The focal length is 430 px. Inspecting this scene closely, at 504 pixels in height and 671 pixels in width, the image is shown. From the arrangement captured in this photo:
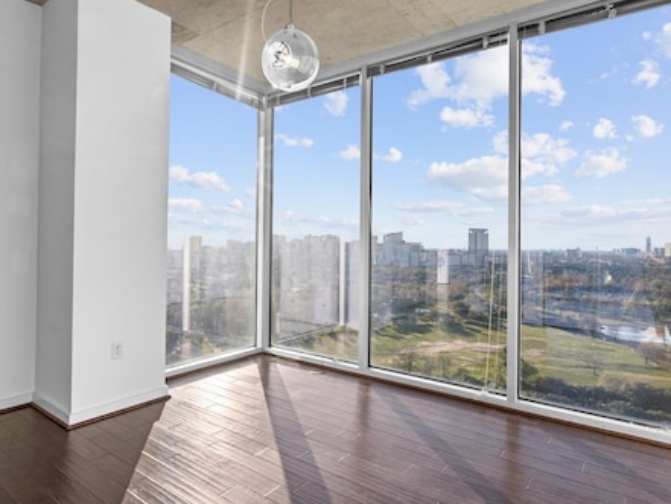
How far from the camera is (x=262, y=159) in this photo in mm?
4612

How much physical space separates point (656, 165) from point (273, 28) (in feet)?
9.35

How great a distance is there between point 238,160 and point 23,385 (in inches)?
104

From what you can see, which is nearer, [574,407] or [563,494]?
[563,494]

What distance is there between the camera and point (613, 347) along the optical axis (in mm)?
2943

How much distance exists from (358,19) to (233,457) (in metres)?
3.11

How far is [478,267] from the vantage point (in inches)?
136

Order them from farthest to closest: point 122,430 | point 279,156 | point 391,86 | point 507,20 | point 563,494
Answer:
point 279,156, point 391,86, point 507,20, point 122,430, point 563,494

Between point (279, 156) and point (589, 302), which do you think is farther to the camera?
point (279, 156)

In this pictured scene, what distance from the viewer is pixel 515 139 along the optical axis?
3.23m

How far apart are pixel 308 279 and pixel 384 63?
221 cm

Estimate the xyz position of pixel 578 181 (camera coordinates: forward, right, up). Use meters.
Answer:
(3.02, 1.66, 0.48)

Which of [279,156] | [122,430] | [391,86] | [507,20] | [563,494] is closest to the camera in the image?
[563,494]

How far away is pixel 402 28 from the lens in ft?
11.1

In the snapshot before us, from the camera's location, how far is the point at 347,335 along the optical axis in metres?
4.21

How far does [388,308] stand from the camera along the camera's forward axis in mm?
3956

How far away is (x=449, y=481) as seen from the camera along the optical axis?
7.26 ft

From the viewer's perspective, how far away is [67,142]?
108 inches

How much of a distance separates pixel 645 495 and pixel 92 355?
321cm

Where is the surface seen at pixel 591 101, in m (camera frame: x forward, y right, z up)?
(2.97, 1.72, 1.02)

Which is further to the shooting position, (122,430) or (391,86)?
(391,86)

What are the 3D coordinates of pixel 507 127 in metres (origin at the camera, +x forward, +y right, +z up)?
(3.27, 1.28, 0.94)

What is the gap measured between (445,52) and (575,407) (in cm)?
284
